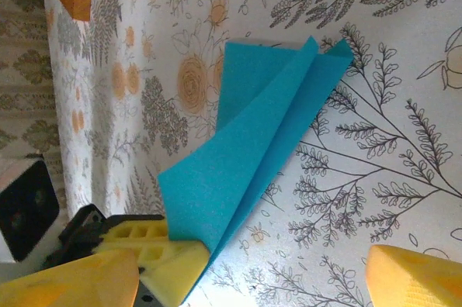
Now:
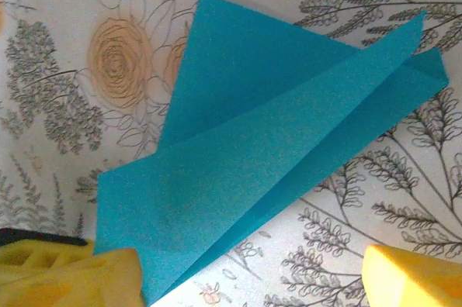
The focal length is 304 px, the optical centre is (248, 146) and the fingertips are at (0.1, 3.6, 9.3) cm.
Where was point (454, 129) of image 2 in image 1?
[367, 56]
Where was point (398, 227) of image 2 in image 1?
[354, 139]
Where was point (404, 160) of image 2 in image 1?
[345, 89]
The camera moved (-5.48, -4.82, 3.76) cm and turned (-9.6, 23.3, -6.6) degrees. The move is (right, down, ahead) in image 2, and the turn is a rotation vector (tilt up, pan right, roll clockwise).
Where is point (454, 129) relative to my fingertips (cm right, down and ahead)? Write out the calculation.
Match in image 1: (367, 56)
Lens distortion: small
Corrected for the turn = (367, 56) rotated by (9.6, -23.3, 6.6) degrees = (253, 14)
Shift in x = 253 - 454 = -201 px
Pixels from centre = 253 - 248 = 5 px
Depth = (focal length * move right - pixels from centre * move ahead) / shift = (304 * (-5.48) - 5 * 3.76) / (-201) = (-1665.92 - 18.8) / (-201) = -1684.72 / (-201) = 8.4 cm
Right of the camera = (x - centre x) * depth / focal length = (454 - 248) * 8.4 / 304 = 5.7 cm
Down from the camera = (y - centre y) * depth / focal length = (129 - 146) * 8.4 / 304 = -0.5 cm
Offset = (right, down, depth) - fingertips = (5.7, -0.5, 8.4) - (0.1, 3.6, 9.3) = (5.6, -4.1, -0.9) cm
Is that point where the fingertips would close? no
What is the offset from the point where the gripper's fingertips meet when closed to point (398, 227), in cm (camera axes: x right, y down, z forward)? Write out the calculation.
Match in image 1: (354, 139)
Lens distortion: small
Corrected for the turn = (354, 139) rotated by (9.6, -23.3, 6.6) degrees = (230, 93)
Shift in x = 230 - 398 = -168 px
Pixels from centre = 230 - 248 = -18 px
Depth = (focal length * move right - pixels from centre * move ahead) / shift = (304 * (-5.48) - (-18) * 3.76) / (-168) = (-1665.92 - (-67.68)) / (-168) = -1598.24 / (-168) = 9.5 cm
Right of the camera = (x - centre x) * depth / focal length = (398 - 248) * 9.5 / 304 = 4.7 cm
Down from the camera = (y - centre y) * depth / focal length = (227 - 146) * 9.5 / 304 = 2.5 cm
Offset = (right, down, depth) - fingertips = (4.7, 2.5, 9.5) - (0.1, 3.6, 9.3) = (4.6, -1.1, 0.2) cm
Is that point where the fingertips would close? maybe
